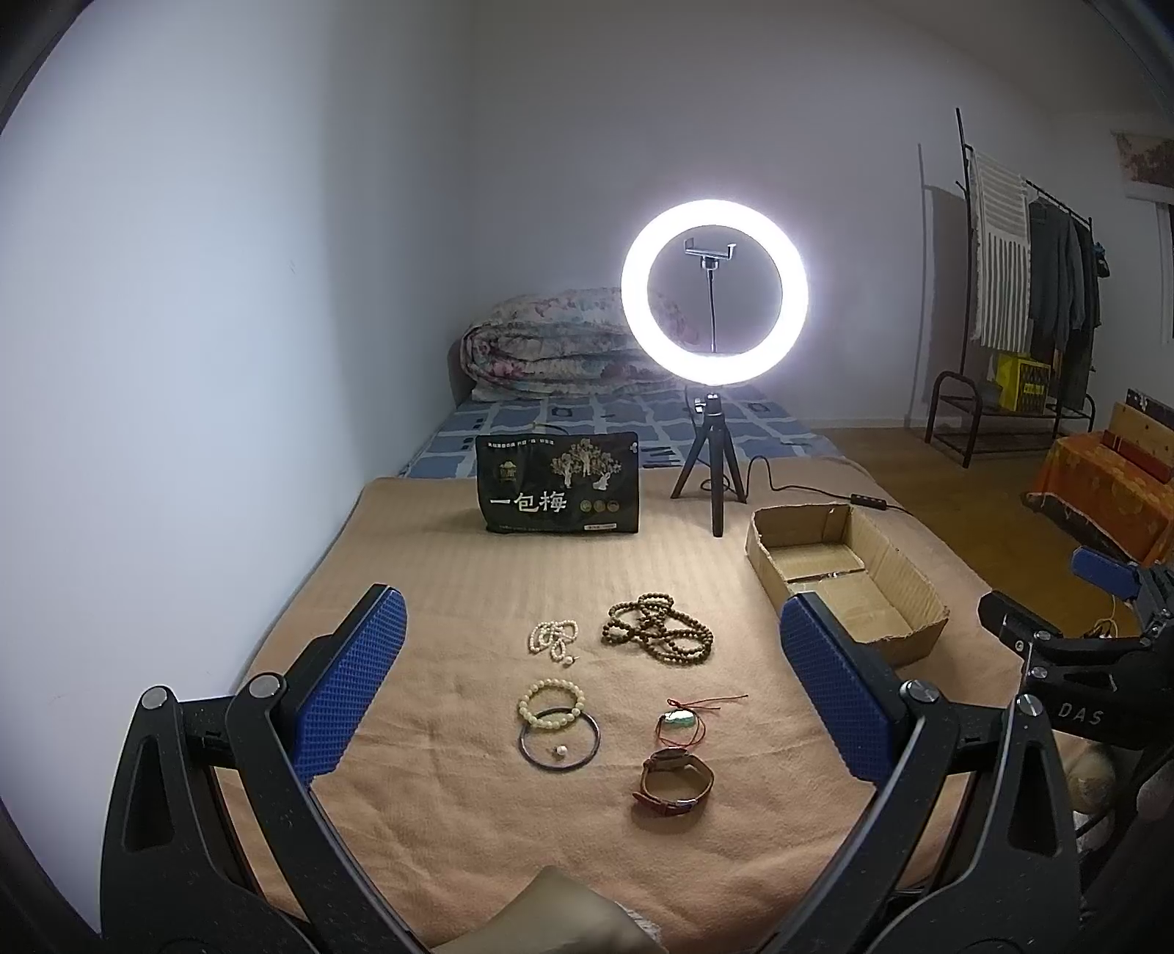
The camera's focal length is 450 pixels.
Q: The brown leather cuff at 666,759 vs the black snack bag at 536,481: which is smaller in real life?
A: the brown leather cuff
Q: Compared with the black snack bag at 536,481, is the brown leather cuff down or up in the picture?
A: down
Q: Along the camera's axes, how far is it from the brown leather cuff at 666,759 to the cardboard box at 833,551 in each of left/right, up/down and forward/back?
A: 0.281 m to the right, then 0.115 m up, then 0.256 m forward
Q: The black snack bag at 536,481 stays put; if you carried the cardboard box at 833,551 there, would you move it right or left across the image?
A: left
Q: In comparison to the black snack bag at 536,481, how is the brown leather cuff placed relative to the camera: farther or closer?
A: closer
